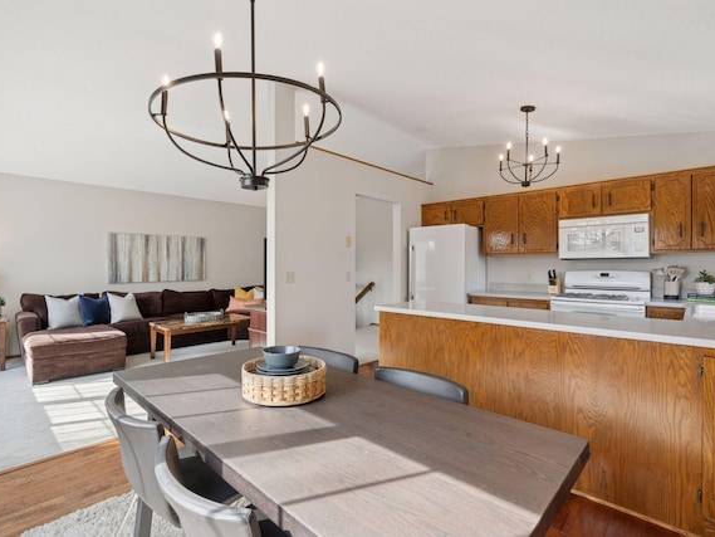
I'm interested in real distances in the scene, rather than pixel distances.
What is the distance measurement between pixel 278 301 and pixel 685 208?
3826mm

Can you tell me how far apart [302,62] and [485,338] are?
233 cm

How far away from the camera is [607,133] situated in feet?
13.7

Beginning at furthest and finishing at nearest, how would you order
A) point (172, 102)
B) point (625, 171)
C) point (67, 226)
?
1. point (67, 226)
2. point (625, 171)
3. point (172, 102)

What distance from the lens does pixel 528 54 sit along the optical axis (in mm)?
2475

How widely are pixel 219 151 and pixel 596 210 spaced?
14.8 feet

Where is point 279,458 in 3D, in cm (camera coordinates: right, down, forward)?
(-21, 50, 103)

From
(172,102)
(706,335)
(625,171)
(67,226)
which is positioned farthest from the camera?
(67,226)

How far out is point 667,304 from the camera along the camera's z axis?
3.62 m

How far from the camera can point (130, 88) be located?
10.4 ft

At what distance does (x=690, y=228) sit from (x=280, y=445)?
4.26 m

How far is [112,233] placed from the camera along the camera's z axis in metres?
5.62

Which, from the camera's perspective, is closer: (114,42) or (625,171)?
(114,42)

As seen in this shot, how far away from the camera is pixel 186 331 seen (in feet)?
15.4

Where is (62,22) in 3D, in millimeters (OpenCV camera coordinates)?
(-1736, -1446, 2238)

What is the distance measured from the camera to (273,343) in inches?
131

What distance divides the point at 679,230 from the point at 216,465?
14.5ft

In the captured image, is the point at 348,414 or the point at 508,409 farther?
the point at 508,409

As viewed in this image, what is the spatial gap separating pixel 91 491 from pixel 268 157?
2.63 m

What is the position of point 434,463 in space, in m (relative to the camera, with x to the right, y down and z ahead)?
(0.19, 0.50, 1.00)

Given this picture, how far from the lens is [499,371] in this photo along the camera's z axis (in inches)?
94.0

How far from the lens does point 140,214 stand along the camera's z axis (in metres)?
5.93

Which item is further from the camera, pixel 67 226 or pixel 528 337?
pixel 67 226
